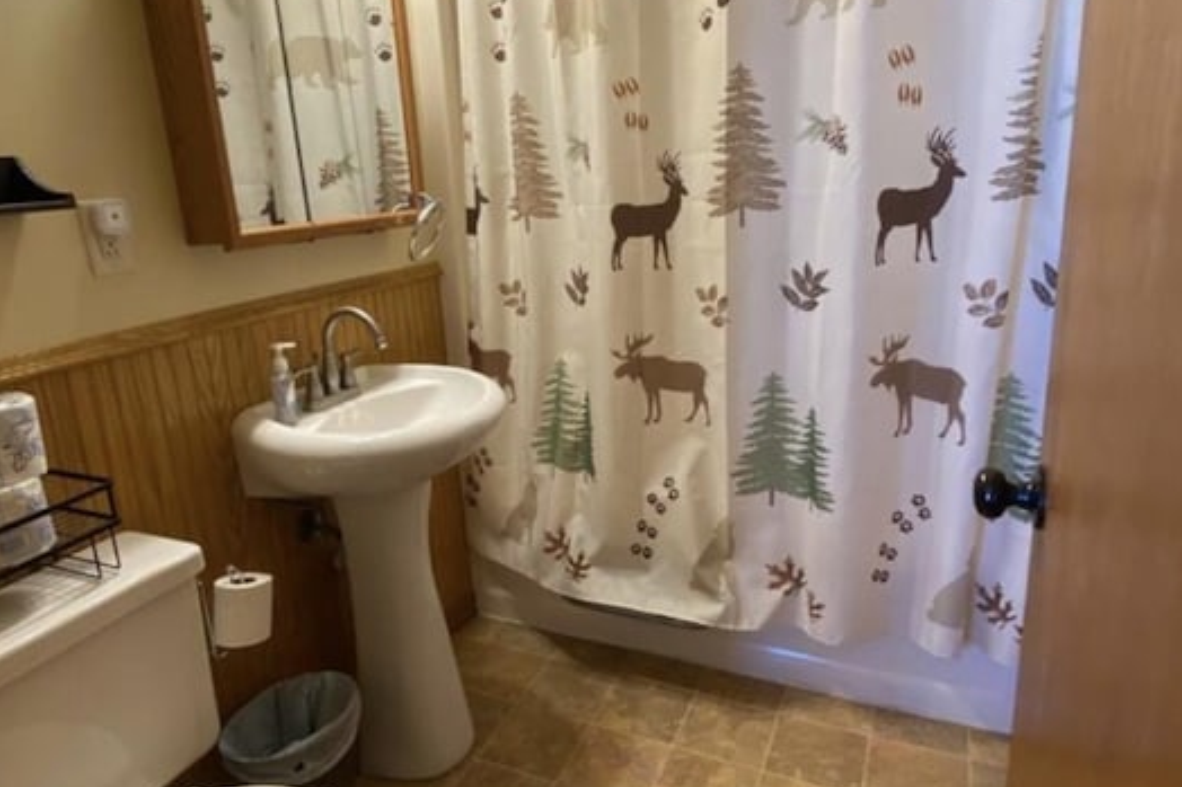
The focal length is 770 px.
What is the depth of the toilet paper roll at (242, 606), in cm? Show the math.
Endpoints: (241, 571), (241, 651)
Physical span ~ 12.8 cm
Span in the image = 651 - 571 = 80 px
Depth = focal length * physical span / span in the image = 770 * 12.8 / 80 = 123.2 cm
